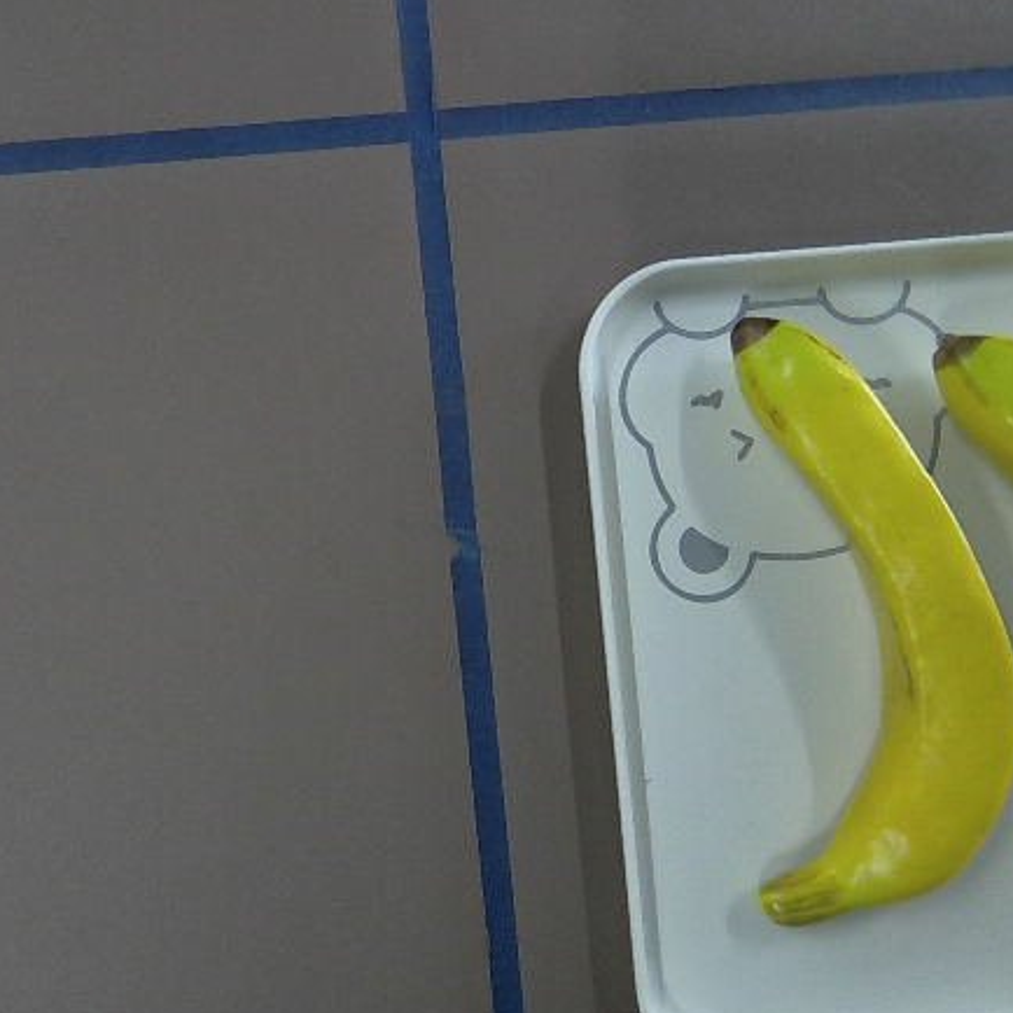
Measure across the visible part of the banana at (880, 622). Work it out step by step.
True span: about 16.2 cm
Endpoints: (869, 389), (895, 902)
Span in pixels = sqrt((895 - 869)^2 + (902 - 389)^2) = 514 px
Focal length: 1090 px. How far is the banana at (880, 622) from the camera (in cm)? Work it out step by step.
Depth = focal length * true span / span in pixels = 1090 * 16.2 / 514 = 34.4 cm
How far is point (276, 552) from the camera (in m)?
0.348
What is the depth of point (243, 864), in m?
0.348
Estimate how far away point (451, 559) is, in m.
0.351
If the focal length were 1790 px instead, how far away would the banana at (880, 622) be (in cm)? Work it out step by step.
Depth = focal length * true span / span in pixels = 1790 * 16.2 / 514 = 56.4 cm
